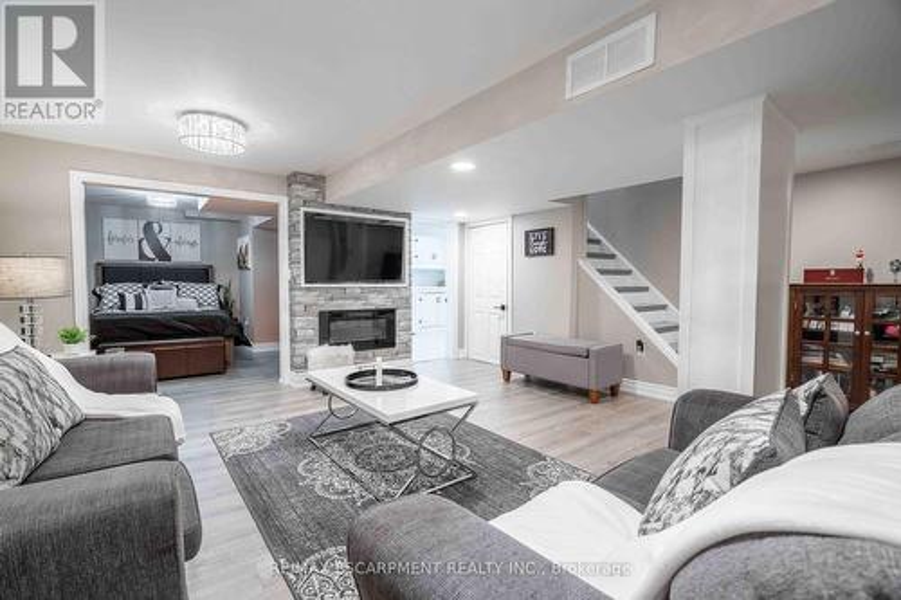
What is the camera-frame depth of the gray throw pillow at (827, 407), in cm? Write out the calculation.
Opposite edges: (829, 374), (816, 449)
Real size parallel to the image plane ≈ 21.4 cm
Apparent size = √((829 - 816)² + (449 - 374)²) = 76 px
Focal length ≈ 400 px
Depth = focal length × real size / apparent size = 400 × 21.4 / 76 = 112.6 cm
